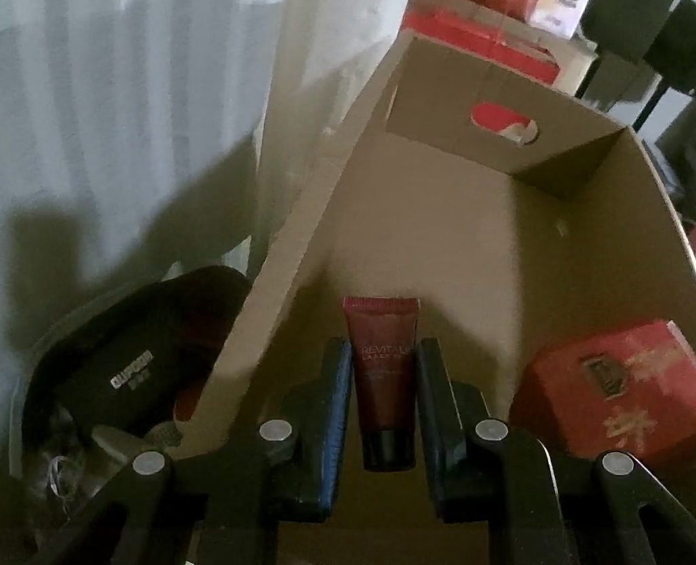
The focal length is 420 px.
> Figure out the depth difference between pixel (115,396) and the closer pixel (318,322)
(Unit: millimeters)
~131 millimeters
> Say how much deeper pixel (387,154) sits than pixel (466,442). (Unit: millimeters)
~291 millimeters
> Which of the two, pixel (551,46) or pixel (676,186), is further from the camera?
pixel (676,186)
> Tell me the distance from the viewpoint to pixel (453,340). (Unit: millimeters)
~266 millimeters
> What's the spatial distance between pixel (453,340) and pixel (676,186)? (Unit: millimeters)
~975 millimeters
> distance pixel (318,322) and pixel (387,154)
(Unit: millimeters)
~190 millimeters
